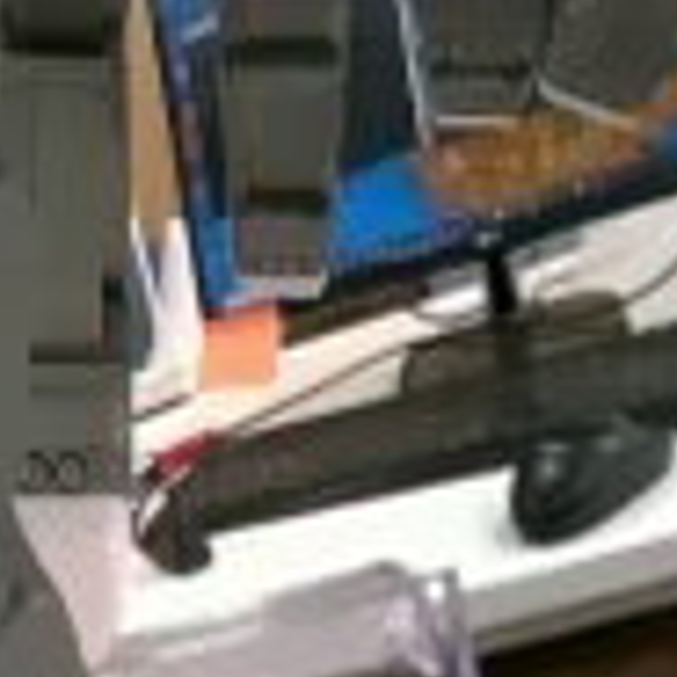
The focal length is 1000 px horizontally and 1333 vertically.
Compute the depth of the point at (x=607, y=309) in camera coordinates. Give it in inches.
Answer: 36.6 inches
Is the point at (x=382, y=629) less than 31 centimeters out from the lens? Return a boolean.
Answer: true
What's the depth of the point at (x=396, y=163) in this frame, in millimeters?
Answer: 918 millimeters
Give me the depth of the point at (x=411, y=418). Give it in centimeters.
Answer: 79.8 centimeters
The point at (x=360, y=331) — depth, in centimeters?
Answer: 120.7 centimeters
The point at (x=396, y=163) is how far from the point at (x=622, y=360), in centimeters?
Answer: 25.1 centimeters
